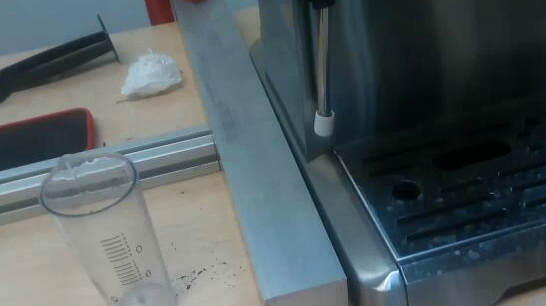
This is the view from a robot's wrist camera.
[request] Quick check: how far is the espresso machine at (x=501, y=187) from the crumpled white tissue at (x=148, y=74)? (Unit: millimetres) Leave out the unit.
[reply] 351
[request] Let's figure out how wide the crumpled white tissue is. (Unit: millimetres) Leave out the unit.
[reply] 54
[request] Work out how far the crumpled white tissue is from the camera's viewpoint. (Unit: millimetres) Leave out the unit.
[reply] 568
